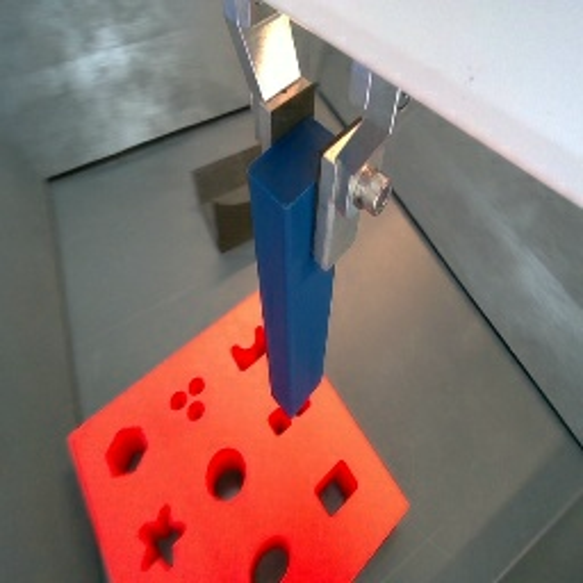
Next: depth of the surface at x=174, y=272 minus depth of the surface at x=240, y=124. -0.156 meters
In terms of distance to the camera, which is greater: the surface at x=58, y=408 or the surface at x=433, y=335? the surface at x=433, y=335
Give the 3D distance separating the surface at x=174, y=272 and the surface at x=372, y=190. 0.423 meters
